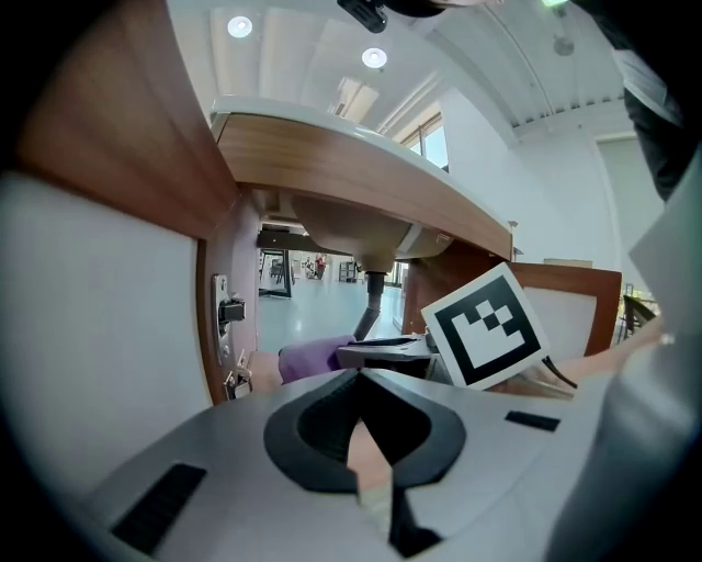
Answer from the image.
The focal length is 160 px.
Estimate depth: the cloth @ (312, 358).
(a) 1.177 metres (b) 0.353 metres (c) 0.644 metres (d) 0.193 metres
d
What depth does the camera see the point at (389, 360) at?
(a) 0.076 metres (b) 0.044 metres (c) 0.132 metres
c
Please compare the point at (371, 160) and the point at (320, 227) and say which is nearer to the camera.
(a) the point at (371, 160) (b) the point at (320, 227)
a
